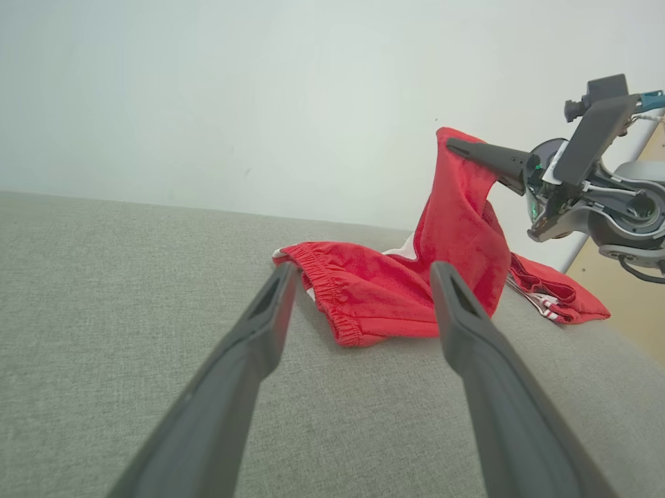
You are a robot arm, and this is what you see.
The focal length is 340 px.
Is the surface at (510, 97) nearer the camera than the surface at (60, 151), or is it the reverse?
The surface at (60, 151)

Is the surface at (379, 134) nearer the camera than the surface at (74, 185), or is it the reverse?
The surface at (74, 185)

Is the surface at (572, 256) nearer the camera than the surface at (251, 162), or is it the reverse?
The surface at (251, 162)

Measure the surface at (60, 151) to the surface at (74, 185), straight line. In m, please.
0.052 m

